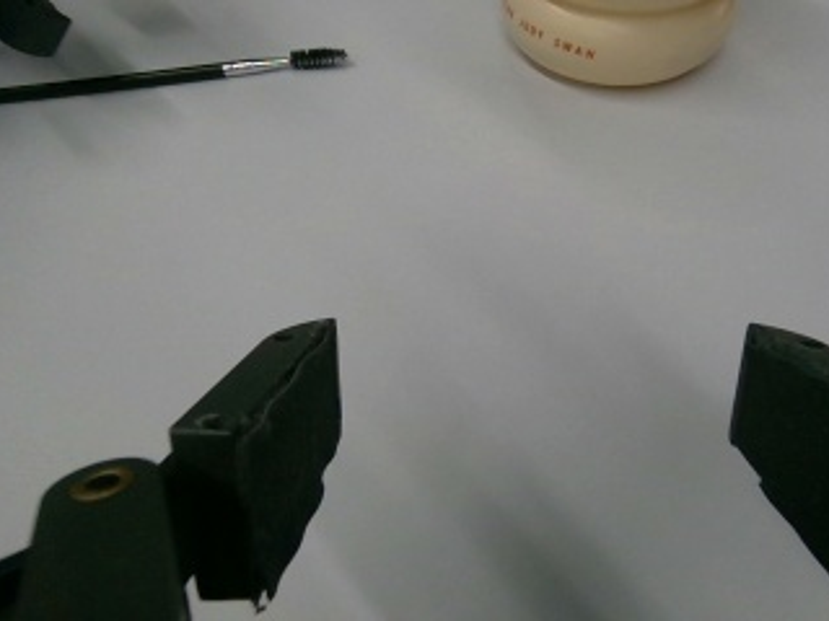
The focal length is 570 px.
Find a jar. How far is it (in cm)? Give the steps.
Pixel: (620, 40)
Endpoints: (514, 43), (724, 43)
Apparent size = 724 − 514 = 210 px
Real size ≈ 8.8 cm
Depth = focal length × real size / apparent size = 570 × 8.8 / 210 = 23.9 cm
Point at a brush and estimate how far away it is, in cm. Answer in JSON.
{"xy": [141, 78], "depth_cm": 25.5}
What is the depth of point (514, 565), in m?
0.138
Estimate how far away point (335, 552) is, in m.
0.142
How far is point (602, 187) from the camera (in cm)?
20.7
